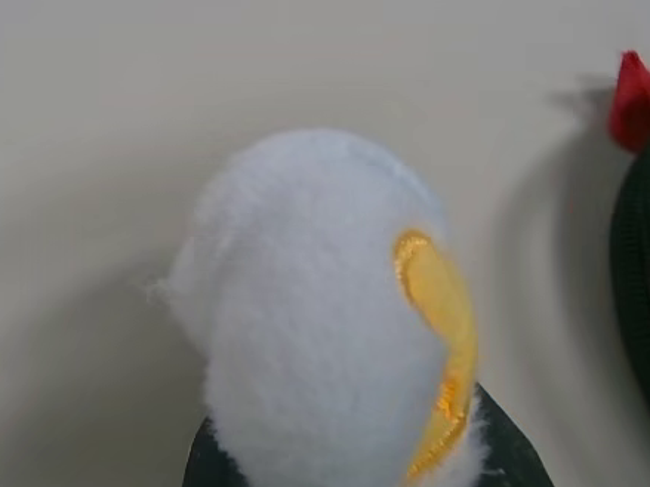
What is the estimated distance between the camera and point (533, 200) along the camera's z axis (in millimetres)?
149

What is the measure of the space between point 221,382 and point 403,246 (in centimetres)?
2.6

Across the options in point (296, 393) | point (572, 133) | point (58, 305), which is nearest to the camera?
point (296, 393)

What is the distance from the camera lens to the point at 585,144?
0.163 metres

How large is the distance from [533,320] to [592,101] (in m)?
0.078

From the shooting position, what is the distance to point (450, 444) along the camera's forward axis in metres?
0.065

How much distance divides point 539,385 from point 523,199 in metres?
0.049

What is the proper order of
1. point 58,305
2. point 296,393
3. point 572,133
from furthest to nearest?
1. point 572,133
2. point 58,305
3. point 296,393

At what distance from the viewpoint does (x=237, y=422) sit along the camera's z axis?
0.059 meters

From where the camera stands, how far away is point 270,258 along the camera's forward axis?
62 mm

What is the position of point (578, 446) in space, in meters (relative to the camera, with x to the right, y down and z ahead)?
(0.049, 0.040, 0.114)

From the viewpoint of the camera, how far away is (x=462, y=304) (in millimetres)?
73

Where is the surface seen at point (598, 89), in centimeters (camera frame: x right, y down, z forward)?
(7.9, -4.4, 17.6)

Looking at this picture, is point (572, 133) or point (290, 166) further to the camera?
point (572, 133)

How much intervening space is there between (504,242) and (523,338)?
0.081 feet

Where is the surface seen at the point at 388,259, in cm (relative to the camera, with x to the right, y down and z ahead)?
(0.7, 0.2, 6.5)

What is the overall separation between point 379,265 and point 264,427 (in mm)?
21

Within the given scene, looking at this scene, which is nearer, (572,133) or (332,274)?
(332,274)

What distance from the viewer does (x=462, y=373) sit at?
0.223ft

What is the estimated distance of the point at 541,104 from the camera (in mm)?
169

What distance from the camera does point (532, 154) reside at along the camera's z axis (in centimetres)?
15.8

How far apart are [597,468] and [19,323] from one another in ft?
0.371
